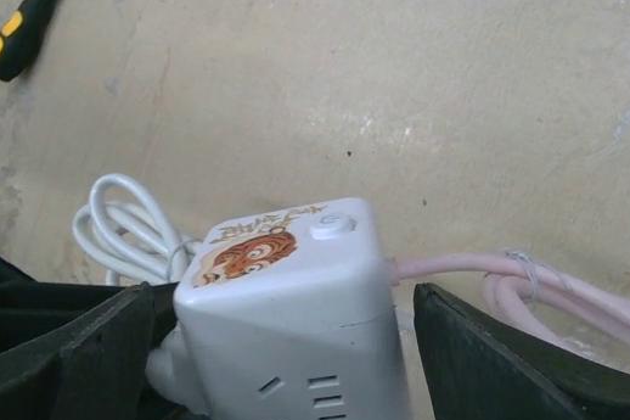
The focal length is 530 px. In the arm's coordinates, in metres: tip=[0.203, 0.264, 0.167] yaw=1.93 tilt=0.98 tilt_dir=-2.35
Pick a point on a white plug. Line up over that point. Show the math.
White plug: pixel (279, 358)
Spot straight below the gripper: (440, 260)
Offset right in the image ≈ 0.007 m (measured in the arm's xy plane; from this camera angle, the point appears left of the landing spot)
Offset up in the image ≈ -0.015 m
Image right, in the arm's axes = (cos(yaw), sin(yaw)) = (cos(1.93), sin(1.93)) = (-0.352, 0.936)
Image up, in the arm's axes = (-sin(yaw), cos(yaw)) = (-0.936, -0.352)
Move = offset right * image right + offset up * image up = 0.007 * (-0.352, 0.936) + (-0.015) * (-0.936, -0.352) = (0.012, 0.012) m
New position = tip + move = (0.203, 0.264) + (0.012, 0.012) = (0.215, 0.276) m
Length of the move = sqrt(0.012^2 + 0.012^2) = 0.017 m
Already lined up (within 0.02 m)? 0.017 < 0.02, so yes
